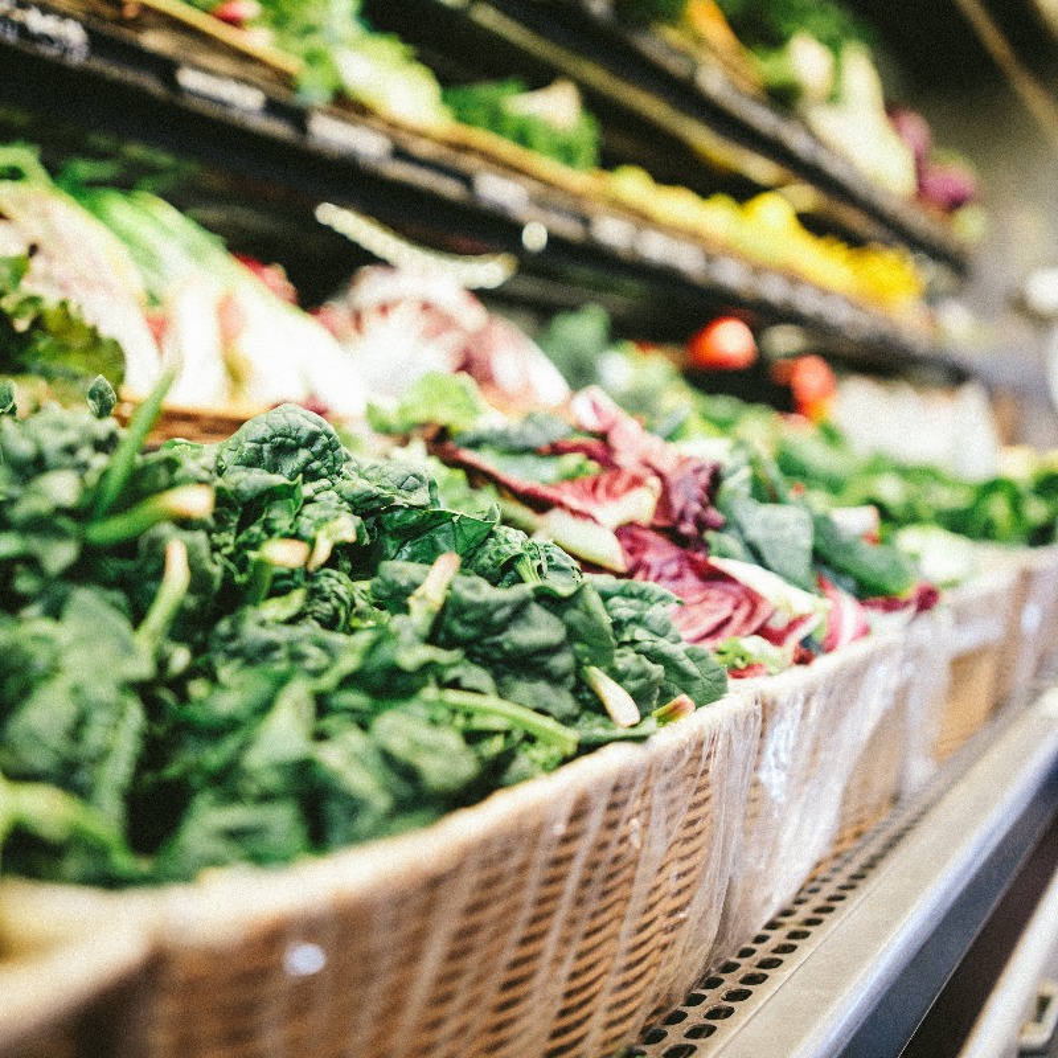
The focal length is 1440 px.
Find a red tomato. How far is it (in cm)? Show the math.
Pixel: (722, 345)
Opposite edges: (687, 351), (755, 341)
Span in the image = √((755 - 687)² + (351 - 341)²) = 69 px
Physical span ≈ 8.1 cm
Depth = focal length × physical span / span in the image = 1440 × 8.1 / 69 = 169.0 cm
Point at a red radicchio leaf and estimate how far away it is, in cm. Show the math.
Pixel: (549, 495)
Opposite edges: (435, 452), (639, 487)
Span in the image = √((639 - 435)² + (487 - 452)²) = 207 px
Physical span ≈ 12.0 cm
Depth = focal length × physical span / span in the image = 1440 × 12.0 / 207 = 83.5 cm
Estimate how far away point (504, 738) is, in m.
0.596
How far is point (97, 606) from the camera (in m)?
0.558
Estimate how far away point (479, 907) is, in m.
0.548
